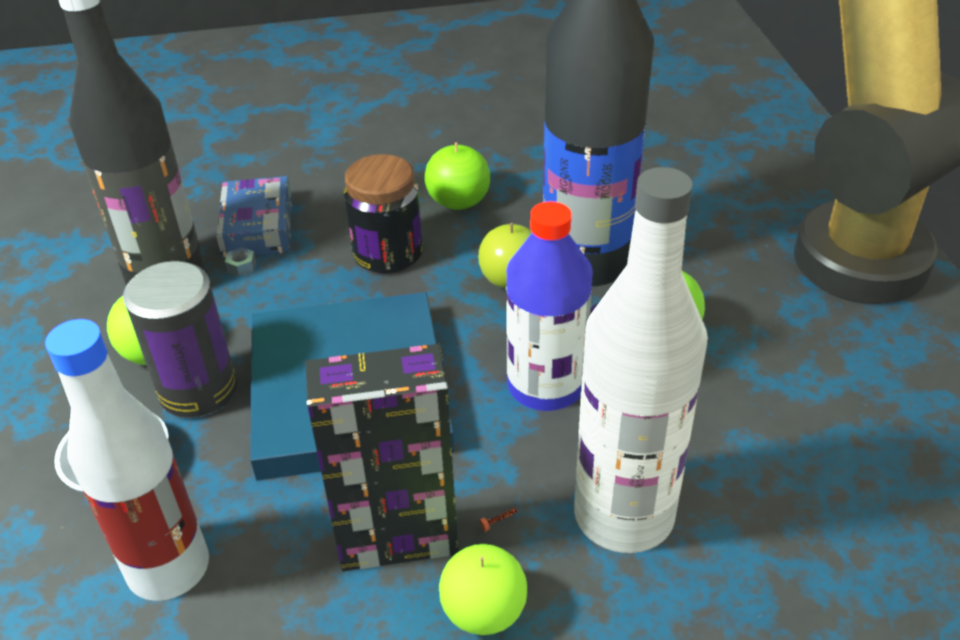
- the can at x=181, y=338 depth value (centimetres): 77.3
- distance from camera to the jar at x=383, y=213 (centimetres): 91.4
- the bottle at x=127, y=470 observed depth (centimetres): 61.8
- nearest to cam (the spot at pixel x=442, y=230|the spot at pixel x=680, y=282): spot at pixel x=680, y=282
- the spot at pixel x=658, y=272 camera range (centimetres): 57.7
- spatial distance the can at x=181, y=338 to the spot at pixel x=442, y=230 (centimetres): 32.9
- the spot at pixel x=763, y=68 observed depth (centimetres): 124.3
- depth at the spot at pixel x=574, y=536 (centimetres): 74.2
